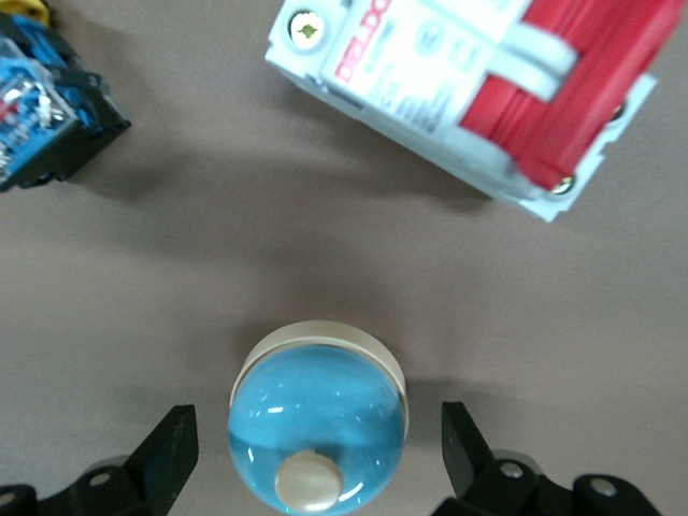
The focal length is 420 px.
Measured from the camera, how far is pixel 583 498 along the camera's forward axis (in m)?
0.092

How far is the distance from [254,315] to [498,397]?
0.312 ft

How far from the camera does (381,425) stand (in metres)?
0.126

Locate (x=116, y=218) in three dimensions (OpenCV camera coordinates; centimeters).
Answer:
(-7.8, -1.4, 14.1)

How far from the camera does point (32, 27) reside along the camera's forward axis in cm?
11.1

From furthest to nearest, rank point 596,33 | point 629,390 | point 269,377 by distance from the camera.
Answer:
point 629,390 → point 269,377 → point 596,33

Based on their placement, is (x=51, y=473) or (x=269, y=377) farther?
(x=51, y=473)

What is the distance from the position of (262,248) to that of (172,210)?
0.033m

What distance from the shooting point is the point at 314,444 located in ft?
0.399

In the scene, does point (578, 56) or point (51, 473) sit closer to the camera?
point (578, 56)

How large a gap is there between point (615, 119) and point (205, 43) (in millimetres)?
113

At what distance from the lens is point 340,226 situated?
139 millimetres

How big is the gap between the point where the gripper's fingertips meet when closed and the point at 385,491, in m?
0.044

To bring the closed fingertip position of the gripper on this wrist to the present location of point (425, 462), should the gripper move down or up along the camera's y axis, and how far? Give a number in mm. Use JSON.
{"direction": "down", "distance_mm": 20}

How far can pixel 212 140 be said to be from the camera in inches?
5.25

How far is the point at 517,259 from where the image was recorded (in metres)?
0.140

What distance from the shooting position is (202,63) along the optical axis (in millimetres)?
127

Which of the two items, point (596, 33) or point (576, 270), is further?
point (576, 270)

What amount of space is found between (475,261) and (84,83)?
131 mm

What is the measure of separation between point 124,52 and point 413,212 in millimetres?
103

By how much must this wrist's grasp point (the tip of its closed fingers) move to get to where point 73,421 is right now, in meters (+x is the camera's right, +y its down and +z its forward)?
(-0.098, 0.005, 0.000)

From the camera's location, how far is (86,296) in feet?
0.490

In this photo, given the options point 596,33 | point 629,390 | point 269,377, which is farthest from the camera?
point 629,390

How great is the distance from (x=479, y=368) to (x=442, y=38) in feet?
0.390

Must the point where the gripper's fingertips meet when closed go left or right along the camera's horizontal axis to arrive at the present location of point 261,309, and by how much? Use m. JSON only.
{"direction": "left", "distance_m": 0.019}

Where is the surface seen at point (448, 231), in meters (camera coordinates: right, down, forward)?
(0.034, -0.009, 0.138)

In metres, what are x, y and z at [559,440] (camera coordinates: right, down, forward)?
(0.082, 0.069, 0.158)
